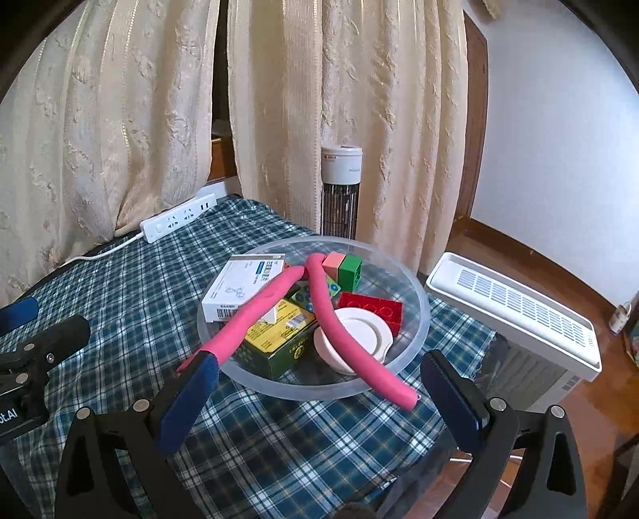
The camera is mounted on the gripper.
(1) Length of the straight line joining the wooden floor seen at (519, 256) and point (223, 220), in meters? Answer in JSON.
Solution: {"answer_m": 2.569}
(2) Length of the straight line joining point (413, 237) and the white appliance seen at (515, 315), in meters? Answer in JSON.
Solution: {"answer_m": 0.864}
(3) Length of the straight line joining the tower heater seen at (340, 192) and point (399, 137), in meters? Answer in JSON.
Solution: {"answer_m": 0.416}
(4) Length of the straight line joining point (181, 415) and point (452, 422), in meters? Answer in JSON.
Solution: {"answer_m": 0.097}
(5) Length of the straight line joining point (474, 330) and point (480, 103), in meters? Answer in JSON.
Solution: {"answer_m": 2.348}
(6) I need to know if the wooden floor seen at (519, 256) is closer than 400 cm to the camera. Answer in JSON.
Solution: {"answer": true}
